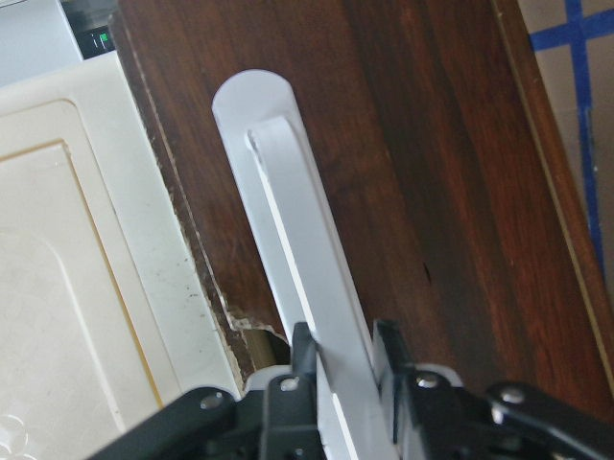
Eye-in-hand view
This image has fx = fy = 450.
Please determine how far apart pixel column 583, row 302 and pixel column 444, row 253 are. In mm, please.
85 millimetres
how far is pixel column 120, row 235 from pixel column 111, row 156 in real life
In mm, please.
40 millimetres
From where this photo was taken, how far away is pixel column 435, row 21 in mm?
236 millimetres
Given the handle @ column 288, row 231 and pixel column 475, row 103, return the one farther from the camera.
Pixel column 475, row 103
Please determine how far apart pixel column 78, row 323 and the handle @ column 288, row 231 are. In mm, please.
144 millimetres
